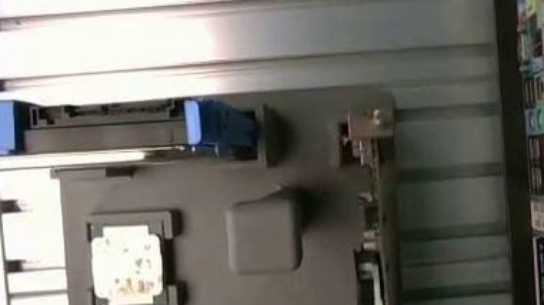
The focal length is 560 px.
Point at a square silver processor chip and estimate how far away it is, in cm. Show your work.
Position in the image: (126, 255)
Edge pixels: (91, 268), (161, 264)
Size in pixels = √((161 − 91)² + (268 − 264)²) = 70 px
Real size ≈ 4.4 cm
Distance from the camera = focal length × real size / size in pixels = 560 × 4.4 / 70 = 35.2 cm
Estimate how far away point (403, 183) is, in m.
0.37
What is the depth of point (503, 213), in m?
0.37
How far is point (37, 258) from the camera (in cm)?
37.0
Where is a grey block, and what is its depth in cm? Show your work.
Position in the image: (263, 227)
Edge pixels: (262, 198), (266, 272)
Size in pixels = √((266 − 262)² + (272 − 198)²) = 74 px
Real size ≈ 3.0 cm
Distance from the camera = focal length × real size / size in pixels = 560 × 3.0 / 74 = 22.7 cm
